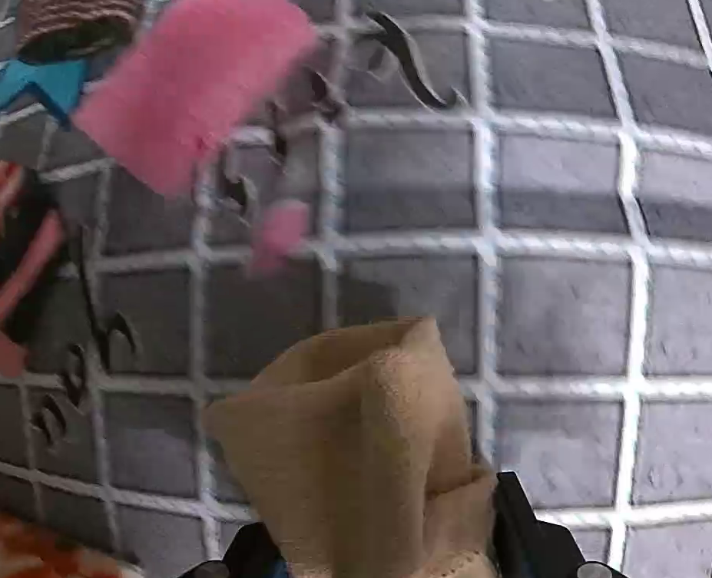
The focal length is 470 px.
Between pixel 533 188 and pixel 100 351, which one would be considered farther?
pixel 100 351

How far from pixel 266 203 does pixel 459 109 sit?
6.2 centimetres

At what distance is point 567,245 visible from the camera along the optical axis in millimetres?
120

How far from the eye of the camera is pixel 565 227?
121 mm

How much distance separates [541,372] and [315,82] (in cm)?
10.9

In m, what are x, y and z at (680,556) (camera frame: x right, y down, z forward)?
(0.100, 0.080, 0.104)

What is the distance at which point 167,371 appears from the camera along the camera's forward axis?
13.8 cm

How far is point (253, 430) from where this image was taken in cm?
9.3

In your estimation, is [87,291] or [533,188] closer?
[533,188]

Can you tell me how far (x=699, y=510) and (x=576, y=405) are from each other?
5.7 centimetres

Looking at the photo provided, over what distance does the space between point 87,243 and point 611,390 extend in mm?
175

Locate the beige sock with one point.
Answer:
(374, 489)

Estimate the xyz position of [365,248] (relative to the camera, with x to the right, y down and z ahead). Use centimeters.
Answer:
(0.2, -1.1, 13.0)

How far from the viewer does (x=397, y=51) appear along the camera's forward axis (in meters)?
0.14

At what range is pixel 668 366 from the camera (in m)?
0.11

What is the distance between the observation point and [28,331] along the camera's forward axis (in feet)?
0.49

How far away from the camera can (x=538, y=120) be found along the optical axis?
0.12 meters
